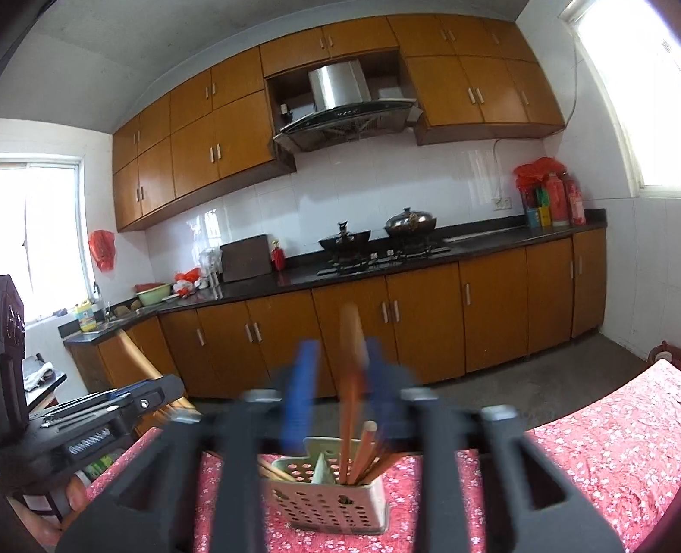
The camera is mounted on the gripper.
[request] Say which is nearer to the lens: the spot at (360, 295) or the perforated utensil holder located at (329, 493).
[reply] Should be the perforated utensil holder located at (329, 493).
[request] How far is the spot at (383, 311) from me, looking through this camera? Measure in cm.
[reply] I'd say 131.3 cm.
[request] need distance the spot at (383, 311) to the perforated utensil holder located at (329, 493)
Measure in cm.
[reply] They're about 114.9 cm apart.
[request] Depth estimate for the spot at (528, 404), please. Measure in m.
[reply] About 0.952 m from the camera.
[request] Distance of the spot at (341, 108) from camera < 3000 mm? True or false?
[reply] true
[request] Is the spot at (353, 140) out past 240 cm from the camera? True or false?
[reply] false
